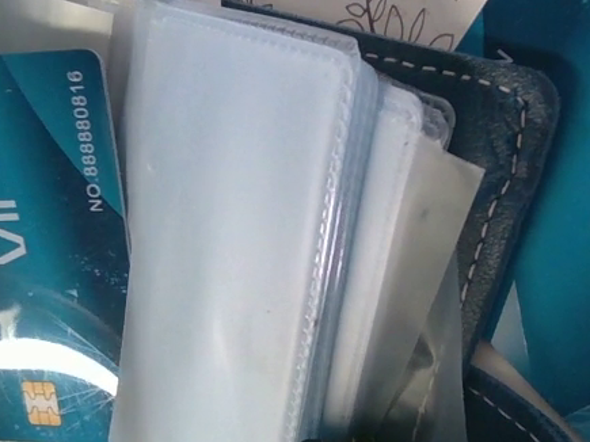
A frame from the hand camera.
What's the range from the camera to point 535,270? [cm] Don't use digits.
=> Seven centimetres
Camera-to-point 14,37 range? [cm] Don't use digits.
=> Thirteen centimetres
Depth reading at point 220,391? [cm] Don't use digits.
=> Ten centimetres
